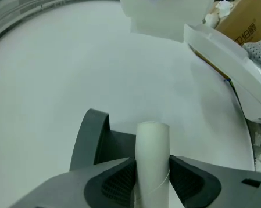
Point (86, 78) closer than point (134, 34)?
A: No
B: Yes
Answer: B
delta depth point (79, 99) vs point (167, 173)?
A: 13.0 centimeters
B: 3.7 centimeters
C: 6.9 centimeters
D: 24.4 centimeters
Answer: A
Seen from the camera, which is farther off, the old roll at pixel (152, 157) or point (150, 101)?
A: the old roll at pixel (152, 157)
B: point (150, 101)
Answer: B
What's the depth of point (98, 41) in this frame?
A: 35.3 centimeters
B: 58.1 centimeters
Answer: A
